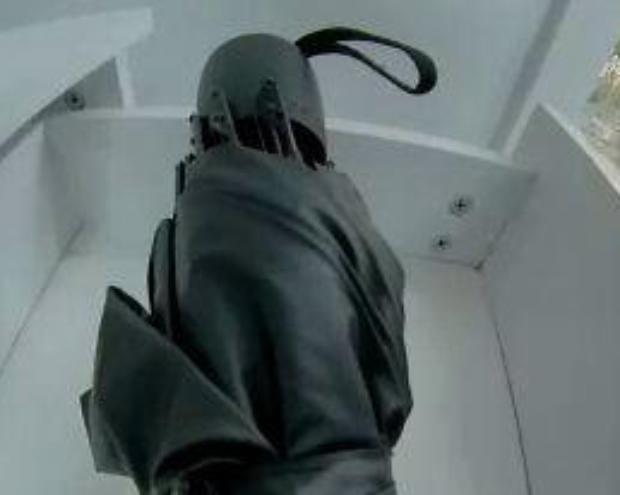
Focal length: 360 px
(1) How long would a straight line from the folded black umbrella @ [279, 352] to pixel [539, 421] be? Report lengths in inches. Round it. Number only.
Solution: 6
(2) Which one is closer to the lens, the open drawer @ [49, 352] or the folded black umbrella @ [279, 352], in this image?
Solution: folded black umbrella
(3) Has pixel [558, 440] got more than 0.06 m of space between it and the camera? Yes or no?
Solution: Yes
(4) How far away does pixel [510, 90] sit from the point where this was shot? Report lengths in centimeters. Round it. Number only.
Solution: 51
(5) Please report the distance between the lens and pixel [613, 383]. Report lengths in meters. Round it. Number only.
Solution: 0.12
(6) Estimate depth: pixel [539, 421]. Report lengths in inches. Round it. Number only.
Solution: 6
